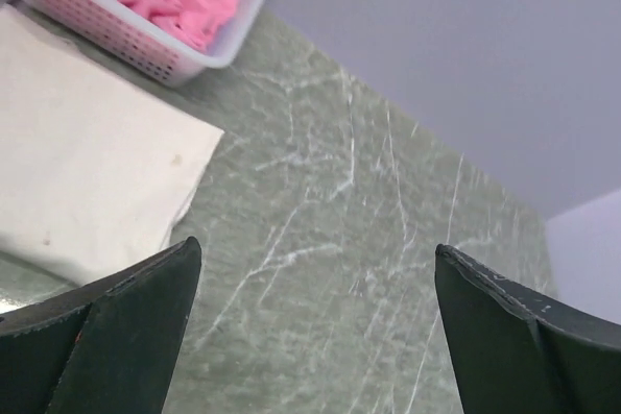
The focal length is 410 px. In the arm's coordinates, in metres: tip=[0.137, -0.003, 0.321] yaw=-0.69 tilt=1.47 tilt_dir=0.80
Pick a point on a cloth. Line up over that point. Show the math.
Cloth: pixel (102, 164)
Going straight down, the gripper lands at: (113, 367)
Error right in the picture ≈ -0.066 m
Error up in the picture ≈ 0.195 m
Picture right, in the arm's axes = (cos(yaw), sin(yaw)) = (cos(-0.69), sin(-0.69)) = (0.771, -0.637)
Picture up, in the arm's axes = (-sin(yaw), cos(yaw)) = (0.637, 0.771)
Move = error right × picture right + error up × picture up = -0.066 × (0.771, -0.637) + 0.195 × (0.637, 0.771) = (0.073, 0.192) m
Goal = tip + move = (0.137, -0.003) + (0.073, 0.192) = (0.210, 0.189) m
Length of the move = √(0.073² + 0.192²) = 0.205 m
Already lined up (within 0.02 m)? 0.205 ≥ 0.02, so no
